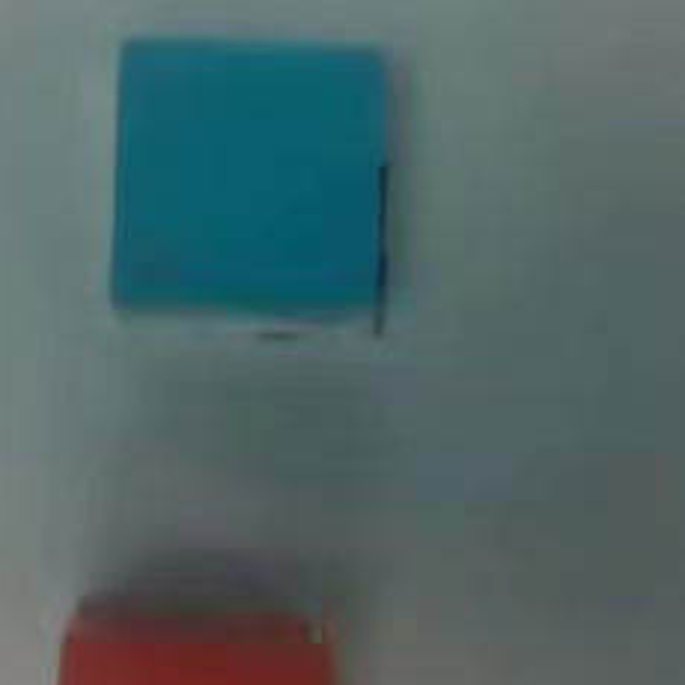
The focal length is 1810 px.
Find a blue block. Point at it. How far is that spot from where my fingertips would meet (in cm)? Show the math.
Where the fingertips would meet: at (270, 668), depth: about 12.0 cm
Blue block: at (248, 183), depth: about 28.1 cm
Ahead = object depth - fingertip depth = 28.1 - 12.0 = 16.1 cm
Right of the fingertips: about 0.0 cm
Down from the fingertips: about -3.5 cm
Straight-line distance = sqrt(ahead^2 + right^2 + down^2) = sqrt(16.1^2 + 0.0^2 + (-3.5)^2) = 16.5 cm
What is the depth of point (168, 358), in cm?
31.1
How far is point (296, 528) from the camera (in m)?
0.31
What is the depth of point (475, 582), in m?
0.31
